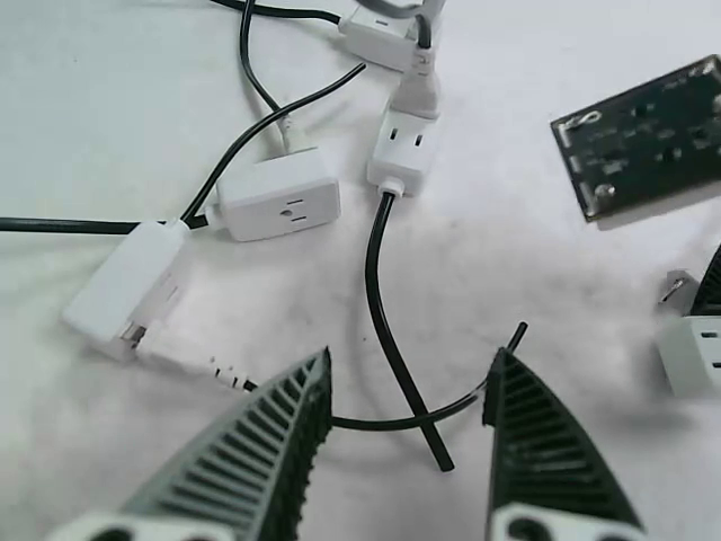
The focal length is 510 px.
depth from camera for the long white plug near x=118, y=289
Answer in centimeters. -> 18.5 centimeters
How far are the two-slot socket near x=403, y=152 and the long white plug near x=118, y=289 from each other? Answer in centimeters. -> 13.2 centimeters
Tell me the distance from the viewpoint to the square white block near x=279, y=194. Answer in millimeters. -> 209 millimeters
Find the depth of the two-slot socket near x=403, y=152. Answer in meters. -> 0.232 meters
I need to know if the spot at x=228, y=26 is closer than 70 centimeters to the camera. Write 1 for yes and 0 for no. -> 1
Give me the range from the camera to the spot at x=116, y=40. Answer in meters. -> 0.294 meters
